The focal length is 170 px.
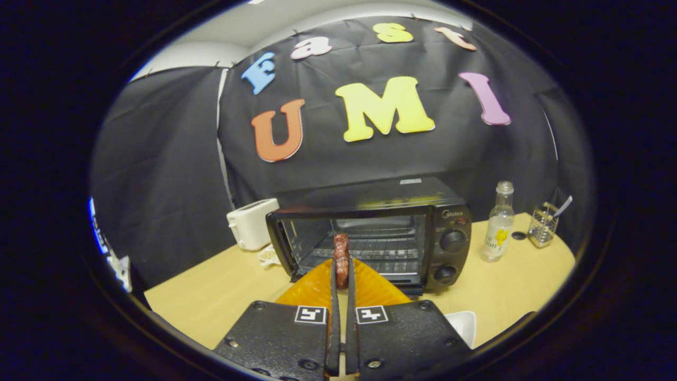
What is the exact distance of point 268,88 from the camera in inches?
26.64

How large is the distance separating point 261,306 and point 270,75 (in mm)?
1069

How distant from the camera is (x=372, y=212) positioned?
25.4 cm

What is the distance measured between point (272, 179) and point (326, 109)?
43.7 centimetres

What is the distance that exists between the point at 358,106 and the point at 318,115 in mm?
173

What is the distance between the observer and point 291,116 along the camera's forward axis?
66.3 centimetres

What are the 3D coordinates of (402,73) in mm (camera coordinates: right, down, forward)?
(262, -566, 491)

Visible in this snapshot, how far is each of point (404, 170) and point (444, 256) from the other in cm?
42.0

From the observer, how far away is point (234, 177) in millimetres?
894

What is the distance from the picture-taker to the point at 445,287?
0.242 metres

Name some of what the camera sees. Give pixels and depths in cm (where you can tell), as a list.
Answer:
- electric oven [370, 233]: 51.2 cm
- white toaster [249, 228]: 58.0 cm
- glass bottle [499, 222]
- tabletop [518, 286]

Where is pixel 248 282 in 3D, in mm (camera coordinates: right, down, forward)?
(-262, 289, 377)

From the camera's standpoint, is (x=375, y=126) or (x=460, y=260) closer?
(x=460, y=260)

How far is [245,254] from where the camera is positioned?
582 mm

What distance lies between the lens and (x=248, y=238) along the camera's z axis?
581 millimetres

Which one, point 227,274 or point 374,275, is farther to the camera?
point 227,274

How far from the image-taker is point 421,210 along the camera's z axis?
223mm

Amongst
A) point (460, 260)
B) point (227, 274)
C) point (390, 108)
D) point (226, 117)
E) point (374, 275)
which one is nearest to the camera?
point (374, 275)
